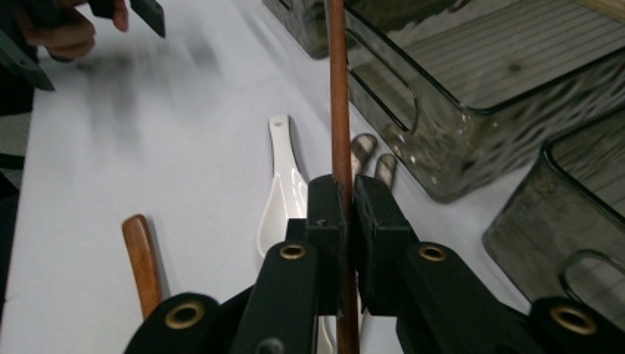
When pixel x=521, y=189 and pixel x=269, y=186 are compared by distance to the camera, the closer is pixel x=521, y=189.
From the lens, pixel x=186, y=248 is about 0.200 m away.
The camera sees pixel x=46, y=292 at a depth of 0.195 m.
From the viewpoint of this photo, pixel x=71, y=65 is 0.354 m away.
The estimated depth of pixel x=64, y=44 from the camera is 0.290 m.
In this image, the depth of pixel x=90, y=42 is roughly 0.306 m.
